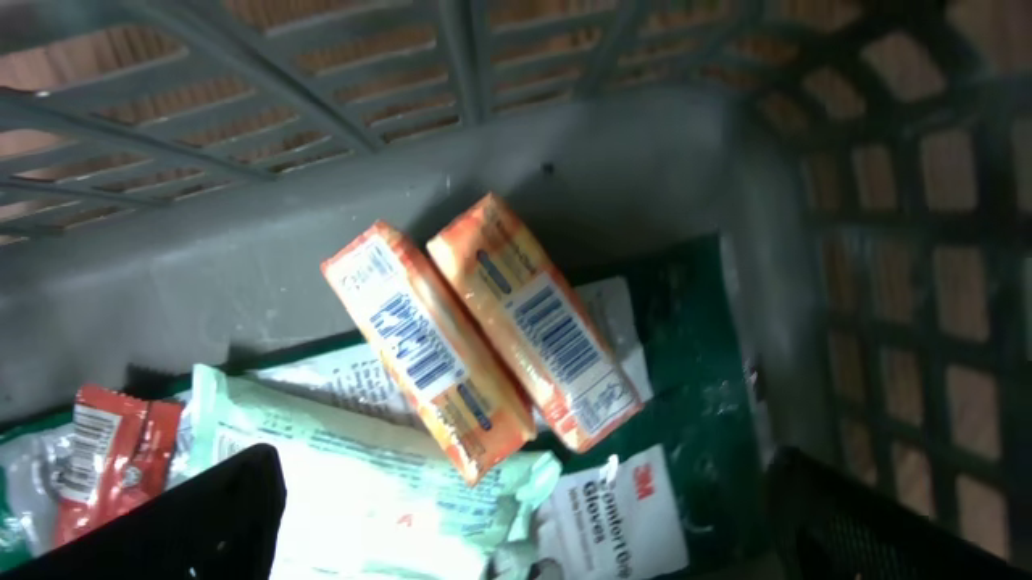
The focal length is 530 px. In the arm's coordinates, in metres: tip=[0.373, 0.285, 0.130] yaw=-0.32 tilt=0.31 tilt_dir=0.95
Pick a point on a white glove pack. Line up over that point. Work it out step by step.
White glove pack: pixel (621, 500)
Where the gripper would land: (498, 381)
Error right in the image: about 0.052 m
Error up in the image: about -0.068 m
Image right, in the arm's axes = (cos(yaw), sin(yaw)) = (cos(-0.32), sin(-0.32)) = (0.949, -0.315)
Image up, in the arm's axes = (-sin(yaw), cos(yaw)) = (0.315, 0.949)
Move = error right * image right + error up * image up = 0.052 * (0.949, -0.315) + (-0.068) * (0.315, 0.949) = (0.028, -0.081) m
New position = tip + move = (0.373, 0.285) + (0.028, -0.081) = (0.401, 0.204) m
Distance to move = sqrt(0.028^2 + (-0.081)^2) = 0.086 m
Lined up to begin with (within 0.02 m)? 0.086 >= 0.02, so no
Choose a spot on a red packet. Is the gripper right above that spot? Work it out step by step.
Red packet: pixel (105, 459)
Where the gripper would land: (498, 381)
Error right in the image: about -0.140 m
Error up in the image: about -0.043 m
Image right, in the arm's axes = (cos(yaw), sin(yaw)) = (cos(-0.32), sin(-0.32)) = (0.949, -0.315)
Image up, in the arm's axes = (-sin(yaw), cos(yaw)) = (0.315, 0.949)
Move = error right * image right + error up * image up = -0.140 * (0.949, -0.315) + (-0.043) * (0.315, 0.949) = (-0.146, 0.003) m
New position = tip + move = (0.373, 0.285) + (-0.146, 0.003) = (0.227, 0.288) m
Distance to move = sqrt((-0.146)^2 + 0.003^2) = 0.146 m
Lined up (within 0.02 m)? 0.146 >= 0.02, so no
